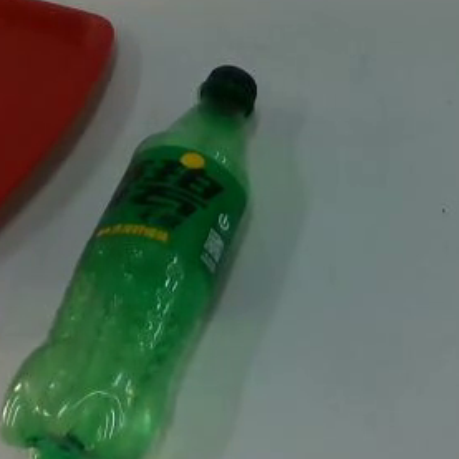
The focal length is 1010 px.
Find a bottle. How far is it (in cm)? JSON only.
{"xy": [88, 398], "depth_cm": 40.5}
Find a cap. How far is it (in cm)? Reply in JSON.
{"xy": [229, 86], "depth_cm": 54.3}
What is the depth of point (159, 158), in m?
0.477
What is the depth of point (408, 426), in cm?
44.5
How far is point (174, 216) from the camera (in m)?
0.455
